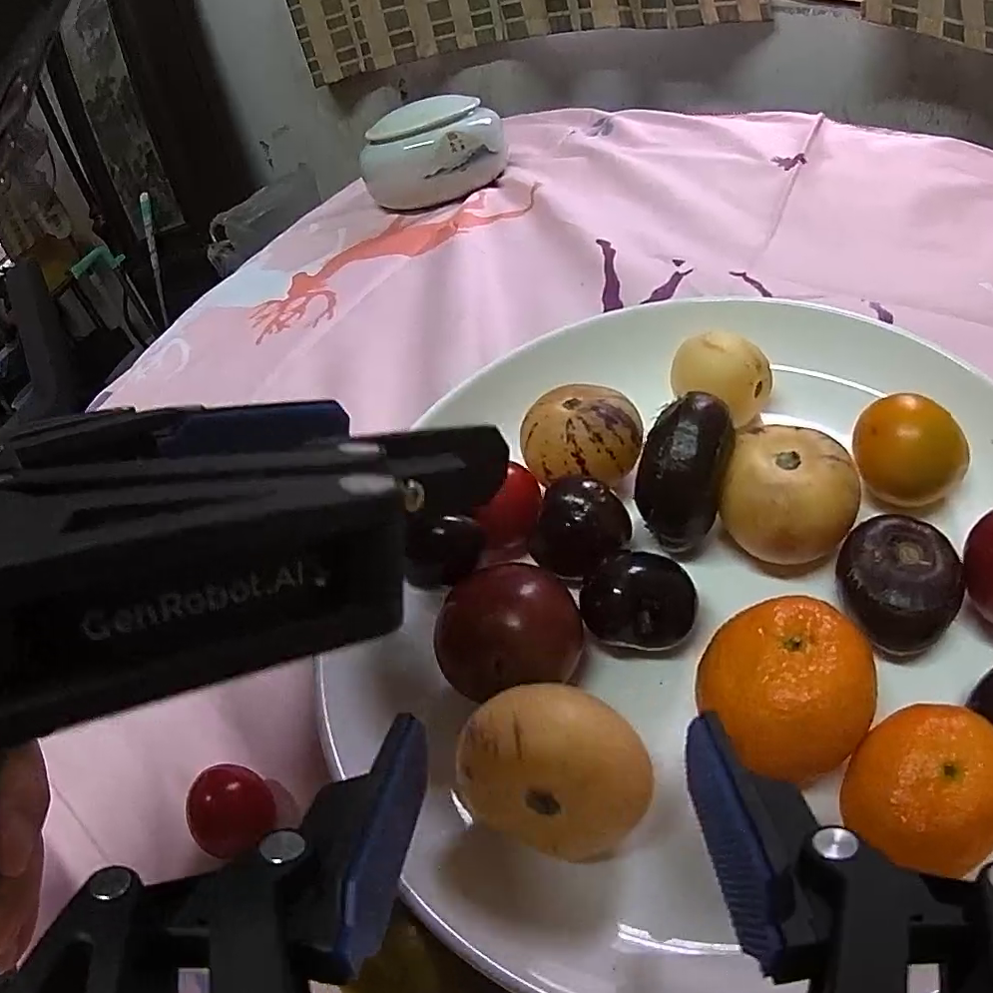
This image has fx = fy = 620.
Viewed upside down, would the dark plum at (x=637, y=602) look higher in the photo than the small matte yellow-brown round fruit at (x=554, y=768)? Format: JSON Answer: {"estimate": "no"}
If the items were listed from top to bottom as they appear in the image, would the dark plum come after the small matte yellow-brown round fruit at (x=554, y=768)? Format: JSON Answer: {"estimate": "no"}
